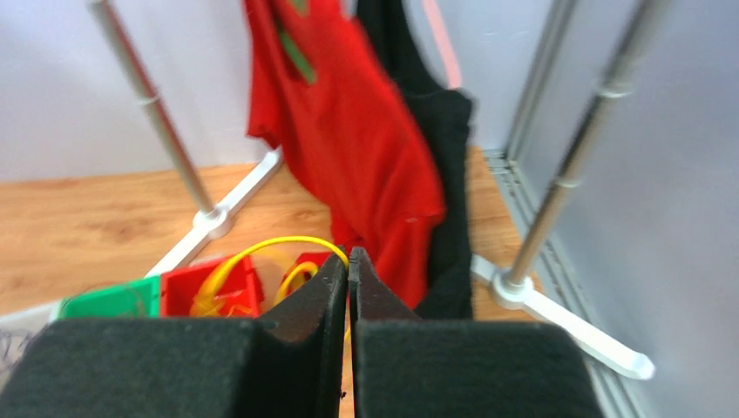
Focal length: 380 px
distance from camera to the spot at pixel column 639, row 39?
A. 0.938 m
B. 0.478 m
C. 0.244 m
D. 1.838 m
C.
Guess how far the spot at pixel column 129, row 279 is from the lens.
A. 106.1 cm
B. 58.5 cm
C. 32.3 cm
B.
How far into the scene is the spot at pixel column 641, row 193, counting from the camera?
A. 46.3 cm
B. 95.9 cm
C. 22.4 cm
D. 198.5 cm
A.
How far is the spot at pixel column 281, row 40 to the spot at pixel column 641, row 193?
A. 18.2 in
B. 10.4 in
A.
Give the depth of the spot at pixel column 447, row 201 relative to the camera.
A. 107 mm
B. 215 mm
B.
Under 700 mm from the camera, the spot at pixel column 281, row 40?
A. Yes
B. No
A.
